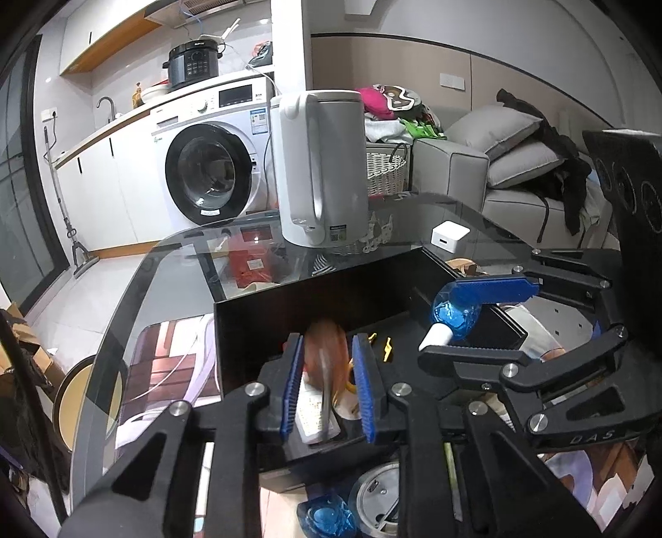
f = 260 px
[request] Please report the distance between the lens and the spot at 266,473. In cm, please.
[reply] About 7.9 centimeters.
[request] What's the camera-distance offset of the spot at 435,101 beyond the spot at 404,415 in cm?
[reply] Something like 116.5 centimeters.
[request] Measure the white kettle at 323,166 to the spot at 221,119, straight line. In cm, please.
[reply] About 85.8 centimeters apart.
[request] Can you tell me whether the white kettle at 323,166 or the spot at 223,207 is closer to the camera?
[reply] The white kettle at 323,166, it seems.
